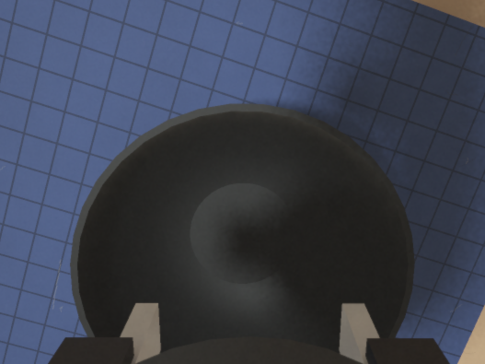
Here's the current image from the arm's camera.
I'd like the distance from the camera to point (91, 319). In centimetres, please. No need to be exact.
approx. 21 centimetres
The bowl located at (242, 231) — depth? In centimetres, please. No need to be exact.
approx. 26 centimetres
Point (304, 213) — depth? In centimetres, please. No need to be exact.
approx. 26 centimetres
I'm checking: point (151, 143) further than 10 centimetres from the camera?
yes
From the camera, how far is point (183, 264)? In centimetres, please. No need to be exact.
approx. 26 centimetres
Is the separation between point (198, 8) and the camera under 20 centimetres?
no
